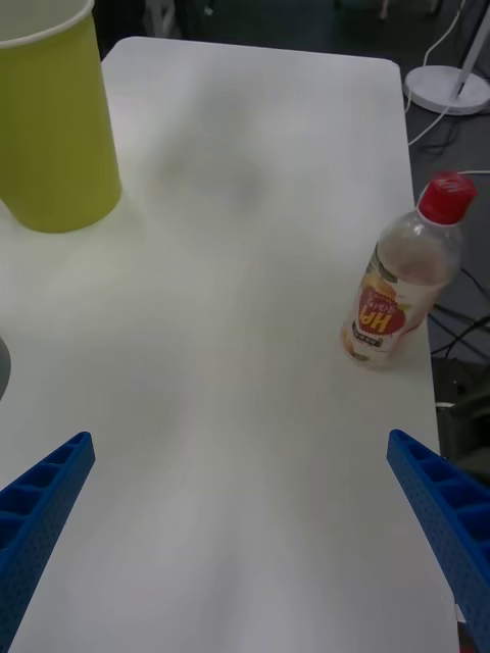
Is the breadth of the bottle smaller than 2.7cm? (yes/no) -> No
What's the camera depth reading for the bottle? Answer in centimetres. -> 30.5cm
